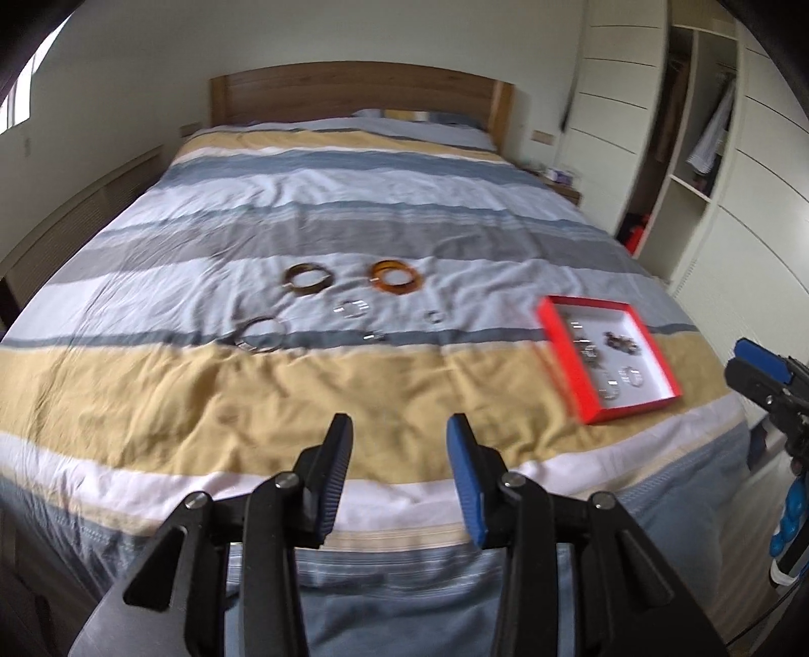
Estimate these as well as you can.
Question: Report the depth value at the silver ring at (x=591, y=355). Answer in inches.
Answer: 16.2in

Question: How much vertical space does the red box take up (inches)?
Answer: 1.4in

